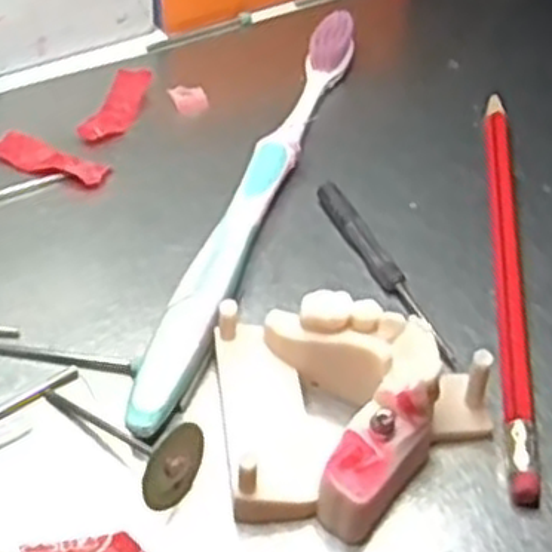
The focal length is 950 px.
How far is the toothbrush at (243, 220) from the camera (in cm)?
29.3
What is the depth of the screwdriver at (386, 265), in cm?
27.6
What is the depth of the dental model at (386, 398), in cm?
22.7
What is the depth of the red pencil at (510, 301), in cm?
27.2
